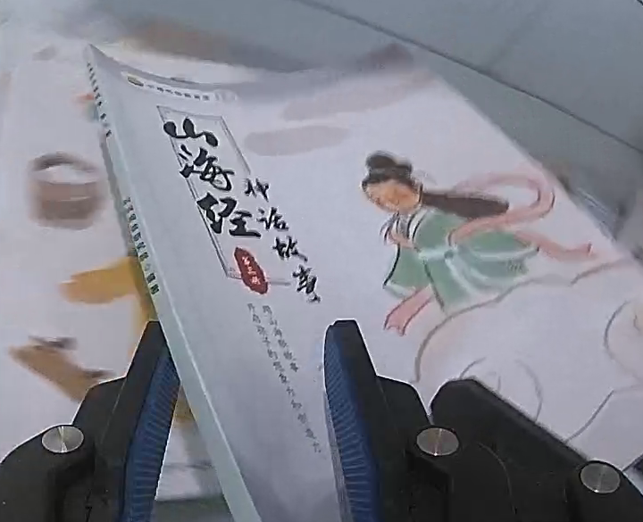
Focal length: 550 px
The spot at (15, 319) sits 6.7 in from the camera.
Seen from the camera, the spot at (61, 470) lies at a depth of 2.8 in.
The distance from the spot at (108, 2) to the spot at (15, 319) is 9.4 in.
